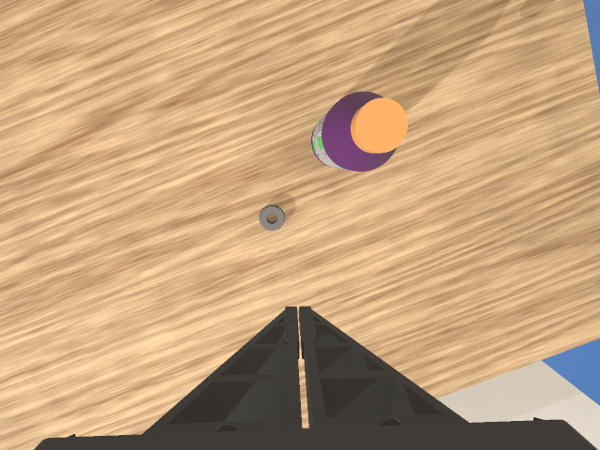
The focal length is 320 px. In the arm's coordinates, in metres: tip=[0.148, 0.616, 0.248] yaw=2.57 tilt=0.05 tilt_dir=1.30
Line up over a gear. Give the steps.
Gear: pixel (268, 223)
Spot straight below the gripper: (290, 230)
Error right in the picture ≈ -0.022 m
Error up in the picture ≈ 0.011 m
Picture right, in the arm's axes = (cos(yaw), sin(yaw)) = (cos(2.57), sin(2.57)) = (-0.841, 0.541)
Picture up, in the arm's axes = (-sin(yaw), cos(yaw)) = (-0.541, -0.841)
Move = error right * picture right + error up * picture up = -0.022 * (-0.841, 0.541) + 0.011 * (-0.541, -0.841) = (0.013, -0.021) m
Target = tip + move = (0.148, 0.616) + (0.013, -0.021) = (0.161, 0.595) m
Length of the move = sqrt(0.013^2 + (-0.021)^2) = 0.025 m
Lined up before moving (within 0.02 m)? 0.025 >= 0.02, so no
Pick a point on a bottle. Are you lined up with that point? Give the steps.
Bottle: pixel (366, 128)
Spot straight below the gripper: (290, 230)
Error right in the picture ≈ 0.041 m
Error up in the picture ≈ 0.092 m
Picture right, in the arm's axes = (cos(yaw), sin(yaw)) = (cos(2.57), sin(2.57)) = (-0.841, 0.541)
Picture up, in the arm's axes = (-sin(yaw), cos(yaw)) = (-0.541, -0.841)
Move = error right * picture right + error up * picture up = 0.041 * (-0.841, 0.541) + 0.092 * (-0.541, -0.841) = (-0.084, -0.055) m
Target = tip + move = (0.148, 0.616) + (-0.084, -0.055) = (0.064, 0.561) m
Length of the move = sqrt((-0.084)^2 + (-0.055)^2) = 0.100 m
Lined up (within 0.02 m)? 0.100 >= 0.02, so no
